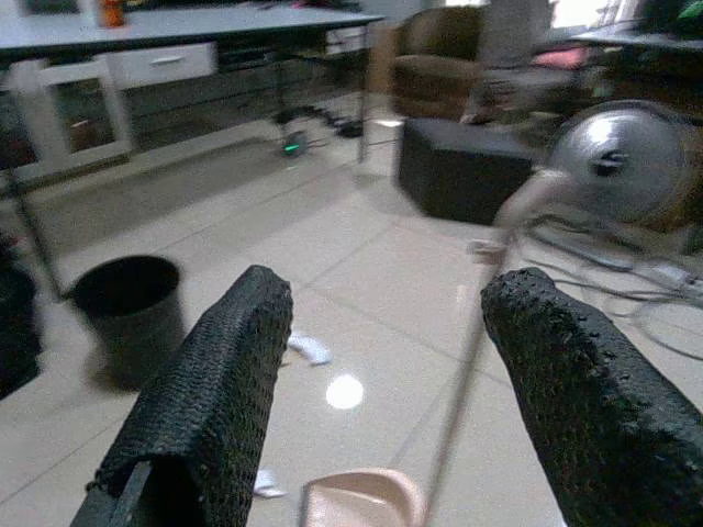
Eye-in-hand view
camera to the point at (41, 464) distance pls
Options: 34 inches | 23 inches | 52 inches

34 inches

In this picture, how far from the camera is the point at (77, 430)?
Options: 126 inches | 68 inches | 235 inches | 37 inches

37 inches

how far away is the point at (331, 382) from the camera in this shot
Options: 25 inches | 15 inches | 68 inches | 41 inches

41 inches

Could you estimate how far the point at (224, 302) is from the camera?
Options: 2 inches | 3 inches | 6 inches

3 inches

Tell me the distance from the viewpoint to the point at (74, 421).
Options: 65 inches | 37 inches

37 inches

